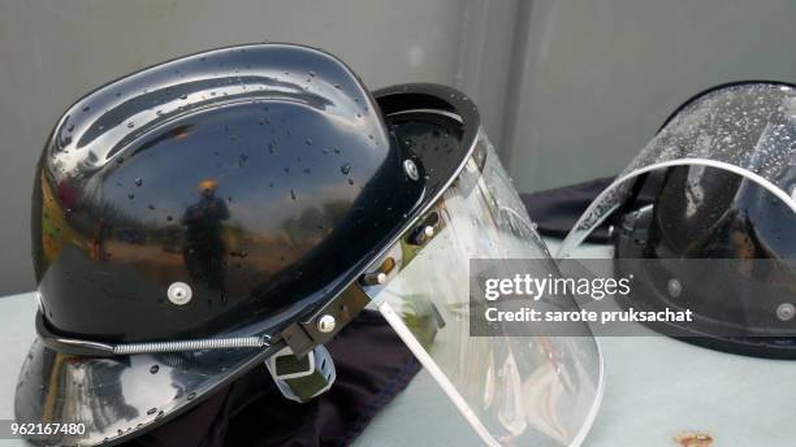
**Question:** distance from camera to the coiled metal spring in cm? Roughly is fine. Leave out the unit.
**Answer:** 80

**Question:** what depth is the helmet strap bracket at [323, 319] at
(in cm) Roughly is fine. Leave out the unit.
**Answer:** 79

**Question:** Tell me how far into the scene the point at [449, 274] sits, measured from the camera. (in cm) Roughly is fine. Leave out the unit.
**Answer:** 85

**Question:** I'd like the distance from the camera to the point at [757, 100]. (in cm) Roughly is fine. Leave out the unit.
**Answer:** 108

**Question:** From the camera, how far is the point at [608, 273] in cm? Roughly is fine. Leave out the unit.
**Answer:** 118

